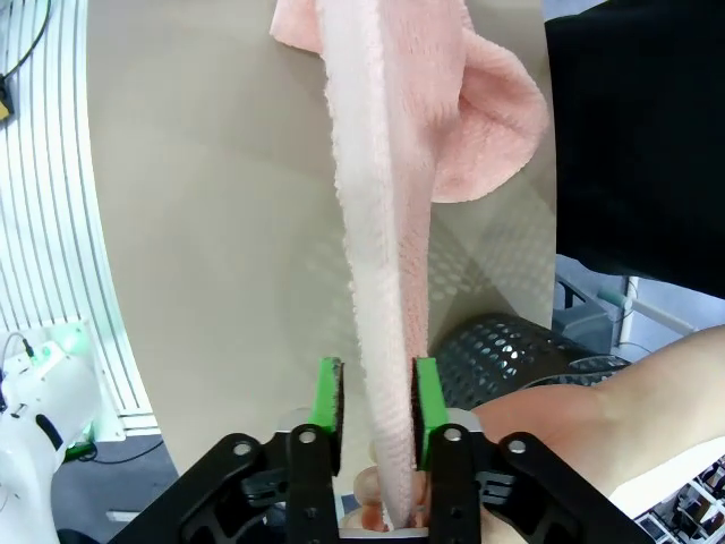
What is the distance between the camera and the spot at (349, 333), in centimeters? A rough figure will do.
It's about 52 cm away.

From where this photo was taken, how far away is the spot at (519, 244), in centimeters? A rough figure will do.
Approximately 53 cm.

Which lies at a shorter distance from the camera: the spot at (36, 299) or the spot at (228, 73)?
The spot at (228, 73) is closer.

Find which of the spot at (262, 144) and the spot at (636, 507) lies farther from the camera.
Looks like the spot at (636, 507).

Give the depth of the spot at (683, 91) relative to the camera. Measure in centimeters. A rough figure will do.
The spot at (683, 91) sits about 30 cm away.

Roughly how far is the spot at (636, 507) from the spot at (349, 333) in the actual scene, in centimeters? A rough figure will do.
It's about 107 cm.

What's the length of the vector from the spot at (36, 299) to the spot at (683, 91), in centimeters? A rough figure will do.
I'd say 95 cm.

